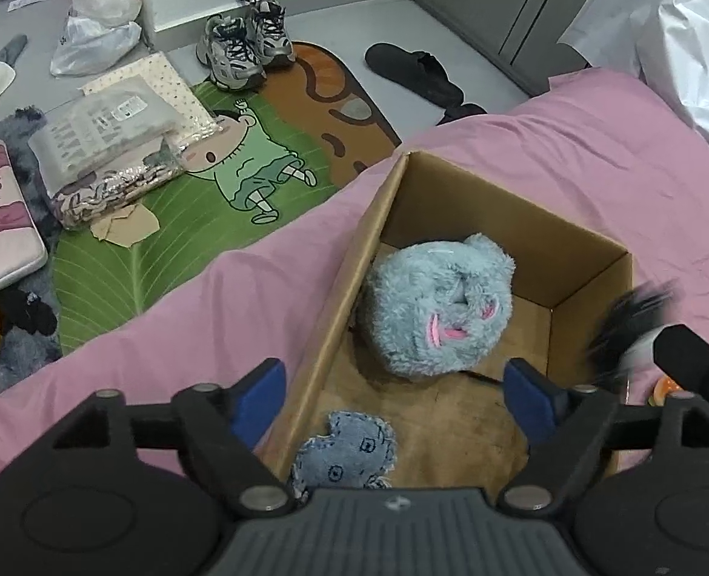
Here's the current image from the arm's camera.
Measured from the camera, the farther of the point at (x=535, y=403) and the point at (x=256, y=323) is the point at (x=256, y=323).
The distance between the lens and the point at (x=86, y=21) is 79.9 centimeters.
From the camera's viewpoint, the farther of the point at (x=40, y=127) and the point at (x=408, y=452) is the point at (x=40, y=127).
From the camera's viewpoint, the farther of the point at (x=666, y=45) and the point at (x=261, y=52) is the point at (x=261, y=52).
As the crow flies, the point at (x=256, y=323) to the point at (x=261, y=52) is 89.0 centimeters.
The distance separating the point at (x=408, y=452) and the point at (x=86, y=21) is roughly 113.2 centimeters.
